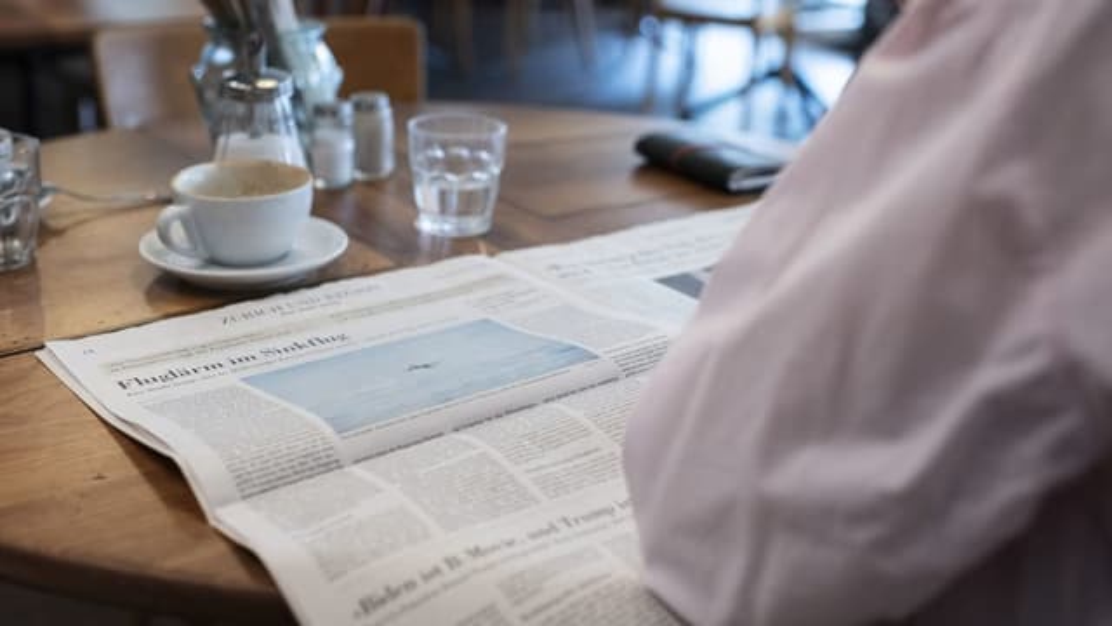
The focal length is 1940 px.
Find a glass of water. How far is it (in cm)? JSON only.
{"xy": [456, 171], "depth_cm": 151.6}
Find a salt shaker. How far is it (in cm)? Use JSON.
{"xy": [372, 136], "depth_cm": 158.2}
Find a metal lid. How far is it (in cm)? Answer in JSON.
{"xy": [258, 86], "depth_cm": 145.4}
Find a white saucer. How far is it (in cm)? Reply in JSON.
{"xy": [258, 277], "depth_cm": 131.1}
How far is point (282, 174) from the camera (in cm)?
138.6
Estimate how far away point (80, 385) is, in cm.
117.1
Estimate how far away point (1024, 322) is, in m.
0.894
